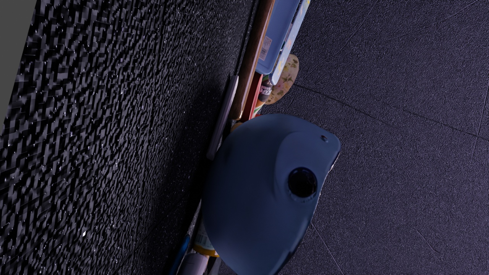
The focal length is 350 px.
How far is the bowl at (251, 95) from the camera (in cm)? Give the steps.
Endpoints: (260, 74), (244, 122)
True size ≈ 10.7 cm
Size in pixels = √((260 − 244)² + (122 − 74)²) = 51 px
Depth = focal length × true size / size in pixels = 350 × 10.7 / 51 = 73.4 cm
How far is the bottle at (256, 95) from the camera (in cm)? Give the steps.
Endpoints: (256, 72), (235, 125)
True size ≈ 13.5 cm
Size in pixels = √((256 − 235)² + (125 − 72)²) = 57 px
Depth = focal length × true size / size in pixels = 350 × 13.5 / 57 = 82.9 cm
